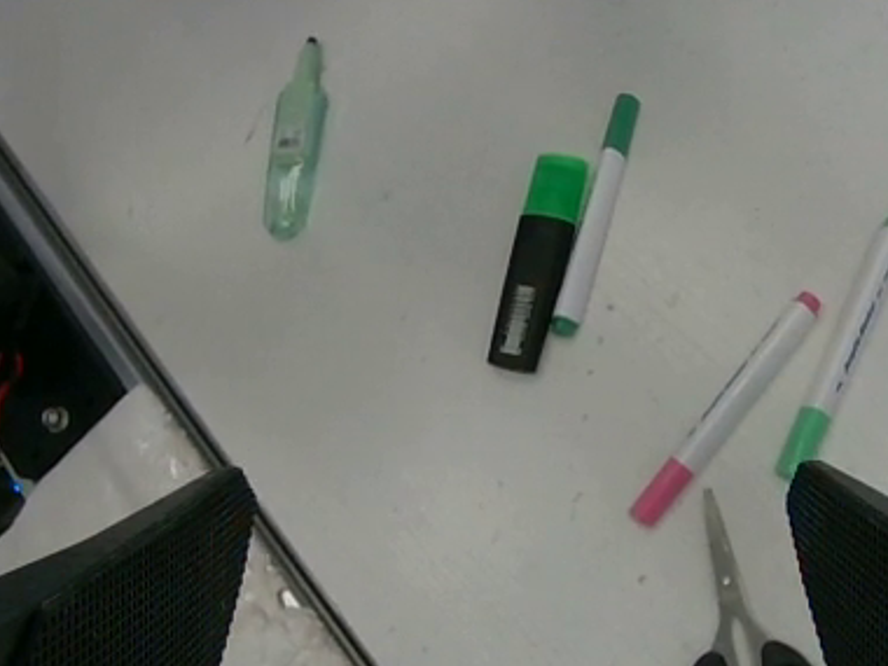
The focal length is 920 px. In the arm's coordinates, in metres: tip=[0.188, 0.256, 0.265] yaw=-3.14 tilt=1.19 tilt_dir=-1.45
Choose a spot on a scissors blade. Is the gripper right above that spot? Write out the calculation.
Scissors blade: pixel (725, 566)
Where the gripper would land: (698, 565)
Gap right in the picture: about 0.011 m
Gap up in the picture: about -0.001 m
Picture right, in the arm's axes = (cos(yaw), sin(yaw)) = (cos(-3.14), sin(-3.14)) = (-1.000, -0.002)
Picture up, in the arm's axes = (-sin(yaw), cos(yaw)) = (0.002, -1.000)
Move = gap right * picture right + gap up * picture up = 0.011 * (-1.000, -0.002) + (-0.001) * (0.002, -1.000) = (-0.011, 0.001) m
Target = tip + move = (0.188, 0.256) + (-0.011, 0.001) = (0.177, 0.257) m
Distance to move = sqrt((-0.011)^2 + 0.001^2) = 0.011 m
Lined up (within 0.02 m)? 0.011 < 0.02, so yes
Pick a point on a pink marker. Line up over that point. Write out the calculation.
Pink marker: pixel (781, 340)
Where the gripper would land: (698, 565)
Gap right in the picture: about 0.041 m
Gap up in the picture: about 0.093 m
Picture right, in the arm's axes = (cos(yaw), sin(yaw)) = (cos(-3.14), sin(-3.14)) = (-1.000, -0.002)
Picture up, in the arm's axes = (-sin(yaw), cos(yaw)) = (0.002, -1.000)
Move = gap right * picture right + gap up * picture up = 0.041 * (-1.000, -0.002) + 0.093 * (0.002, -1.000) = (-0.041, -0.093) m
Target = tip + move = (0.188, 0.256) + (-0.041, -0.093) = (0.147, 0.163) m
Distance to move = sqrt((-0.041)^2 + (-0.093)^2) = 0.102 m
Lined up before moving (within 0.02 m)? 0.102 >= 0.02, so no
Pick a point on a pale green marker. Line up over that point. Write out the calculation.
Pale green marker: pixel (886, 255)
Where the gripper would land: (698, 565)
Gap right in the picture: about 0.087 m
Gap up in the picture: about 0.127 m
Picture right, in the arm's axes = (cos(yaw), sin(yaw)) = (cos(-3.14), sin(-3.14)) = (-1.000, -0.002)
Picture up, in the arm's axes = (-sin(yaw), cos(yaw)) = (0.002, -1.000)
Move = gap right * picture right + gap up * picture up = 0.087 * (-1.000, -0.002) + 0.127 * (0.002, -1.000) = (-0.087, -0.127) m
Target = tip + move = (0.188, 0.256) + (-0.087, -0.127) = (0.101, 0.129) m
Distance to move = sqrt((-0.087)^2 + (-0.127)^2) = 0.154 m
Lined up before moving (within 0.02 m)? 0.154 >= 0.02, so no
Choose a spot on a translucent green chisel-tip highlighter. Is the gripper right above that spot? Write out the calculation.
Translucent green chisel-tip highlighter: pixel (304, 103)
Where the gripper would land: (698, 565)
Gap right in the picture: about -0.195 m
Gap up in the picture: about 0.244 m
Picture right, in the arm's axes = (cos(yaw), sin(yaw)) = (cos(-3.14), sin(-3.14)) = (-1.000, -0.002)
Picture up, in the arm's axes = (-sin(yaw), cos(yaw)) = (0.002, -1.000)
Move = gap right * picture right + gap up * picture up = -0.195 * (-1.000, -0.002) + 0.244 * (0.002, -1.000) = (0.195, -0.244) m
Target = tip + move = (0.188, 0.256) + (0.195, -0.244) = (0.383, 0.012) m
Distance to move = sqrt(0.195^2 + (-0.244)^2) = 0.312 m
Lined up (within 0.02 m)? 0.312 >= 0.02, so no
